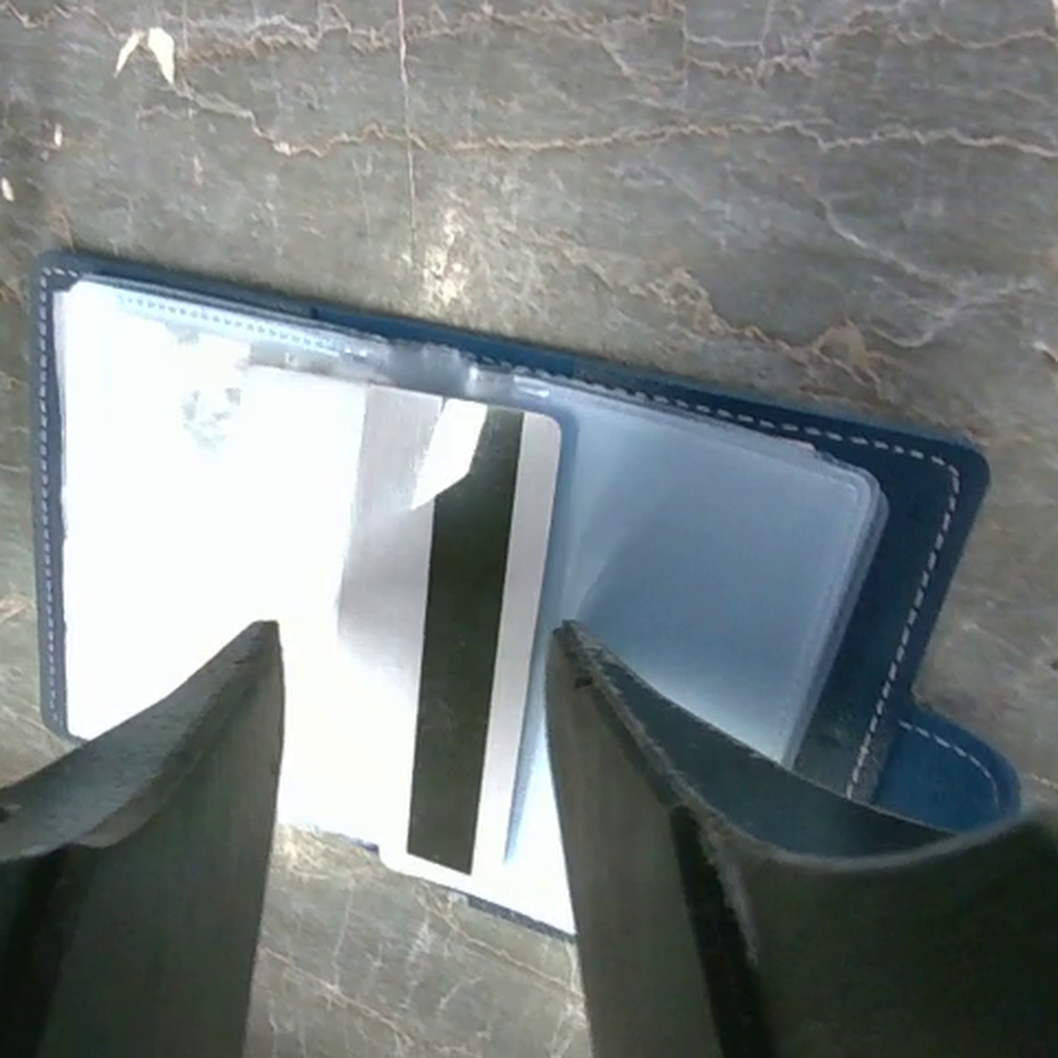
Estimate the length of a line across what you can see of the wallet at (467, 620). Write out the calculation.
True span ≈ 16.2 cm
Edges: (36, 530), (951, 721)
Span in the image = √((951 - 36)² + (721 - 530)²) = 935 px
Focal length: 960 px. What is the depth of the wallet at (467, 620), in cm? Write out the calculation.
Distance = focal length × true span / span in the image = 960 × 16.2 / 935 = 16.6 cm
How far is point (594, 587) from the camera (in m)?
0.146
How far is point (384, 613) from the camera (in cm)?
16.0
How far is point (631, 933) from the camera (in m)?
0.090
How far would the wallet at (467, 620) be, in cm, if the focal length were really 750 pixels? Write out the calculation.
Distance = focal length × true span / span in the image = 750 × 16.2 / 935 = 13.0 cm
